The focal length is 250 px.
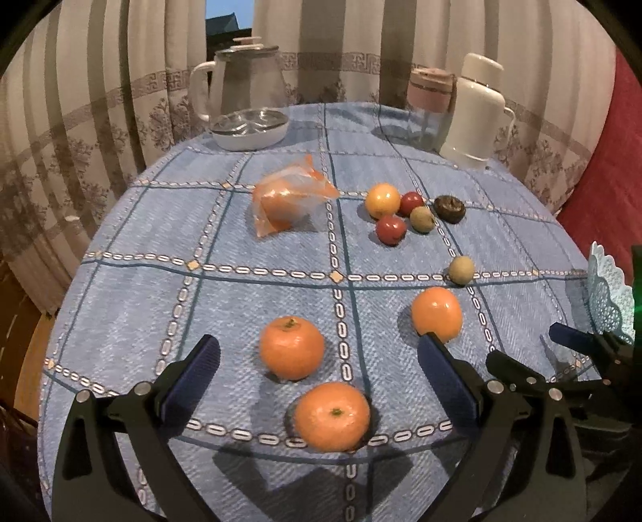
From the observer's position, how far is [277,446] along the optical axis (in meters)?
0.113

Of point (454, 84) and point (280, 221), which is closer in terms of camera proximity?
point (280, 221)

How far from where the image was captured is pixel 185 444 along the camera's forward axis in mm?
104

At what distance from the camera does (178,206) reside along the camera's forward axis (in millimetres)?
250

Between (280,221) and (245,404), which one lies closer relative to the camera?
(245,404)

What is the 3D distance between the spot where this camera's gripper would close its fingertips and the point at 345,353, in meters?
0.044

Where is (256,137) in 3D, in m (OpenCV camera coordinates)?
(-0.106, -0.218, 0.374)

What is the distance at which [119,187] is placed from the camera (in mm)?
572

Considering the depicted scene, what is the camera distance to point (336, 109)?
1.545 ft

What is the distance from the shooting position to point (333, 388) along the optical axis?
11.7 centimetres

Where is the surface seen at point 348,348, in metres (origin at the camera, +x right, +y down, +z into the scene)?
(0.021, 0.058, 0.164)

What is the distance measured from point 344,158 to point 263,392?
1.103 ft

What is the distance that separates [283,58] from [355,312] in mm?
587

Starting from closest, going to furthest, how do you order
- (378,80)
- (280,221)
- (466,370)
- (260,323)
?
(466,370)
(260,323)
(280,221)
(378,80)

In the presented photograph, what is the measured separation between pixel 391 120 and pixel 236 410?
23.59 inches

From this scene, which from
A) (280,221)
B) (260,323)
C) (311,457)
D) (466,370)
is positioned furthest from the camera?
(280,221)

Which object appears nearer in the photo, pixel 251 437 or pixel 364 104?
pixel 251 437

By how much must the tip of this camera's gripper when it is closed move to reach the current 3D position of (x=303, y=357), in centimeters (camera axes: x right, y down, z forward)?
(-0.8, 1.7, 0.1)

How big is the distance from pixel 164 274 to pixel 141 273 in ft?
0.084

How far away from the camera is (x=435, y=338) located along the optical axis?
98 millimetres

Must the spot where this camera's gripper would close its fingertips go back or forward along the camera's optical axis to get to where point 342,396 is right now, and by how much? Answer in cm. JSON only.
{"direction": "back", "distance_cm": 1.9}

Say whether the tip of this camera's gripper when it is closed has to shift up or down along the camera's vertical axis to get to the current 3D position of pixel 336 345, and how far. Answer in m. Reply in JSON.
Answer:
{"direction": "down", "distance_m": 0.021}

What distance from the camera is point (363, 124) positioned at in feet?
1.573

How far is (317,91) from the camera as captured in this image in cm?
51.7

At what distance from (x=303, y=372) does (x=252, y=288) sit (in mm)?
85

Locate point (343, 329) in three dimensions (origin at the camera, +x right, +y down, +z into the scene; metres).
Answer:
(0.018, 0.047, 0.173)

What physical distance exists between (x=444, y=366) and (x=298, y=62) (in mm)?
655
